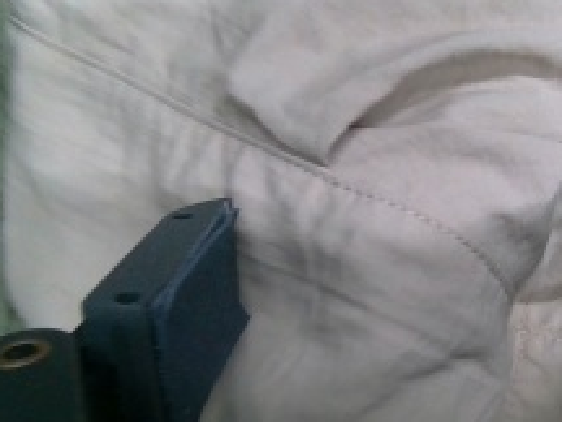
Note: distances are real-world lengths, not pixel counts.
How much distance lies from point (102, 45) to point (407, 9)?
5.8 cm

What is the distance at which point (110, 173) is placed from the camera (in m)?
0.115

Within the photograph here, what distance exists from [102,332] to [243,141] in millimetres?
43

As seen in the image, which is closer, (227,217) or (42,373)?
(42,373)

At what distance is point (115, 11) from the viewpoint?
11.3 centimetres

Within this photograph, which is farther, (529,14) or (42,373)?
(529,14)

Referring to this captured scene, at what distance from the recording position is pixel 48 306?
0.400 feet

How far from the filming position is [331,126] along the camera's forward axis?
3.75 inches

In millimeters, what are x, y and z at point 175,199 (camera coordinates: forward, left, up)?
(109, 19, 2)

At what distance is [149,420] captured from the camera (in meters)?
0.074

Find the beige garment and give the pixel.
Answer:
(386, 162)

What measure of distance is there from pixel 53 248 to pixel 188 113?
40 mm

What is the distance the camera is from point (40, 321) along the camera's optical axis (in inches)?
4.88

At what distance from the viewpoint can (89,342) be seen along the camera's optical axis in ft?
0.246

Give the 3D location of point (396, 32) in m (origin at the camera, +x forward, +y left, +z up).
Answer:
(0.096, -0.020, 0.030)

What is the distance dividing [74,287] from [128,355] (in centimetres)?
5.0

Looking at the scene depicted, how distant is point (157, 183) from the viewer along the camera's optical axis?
111 mm
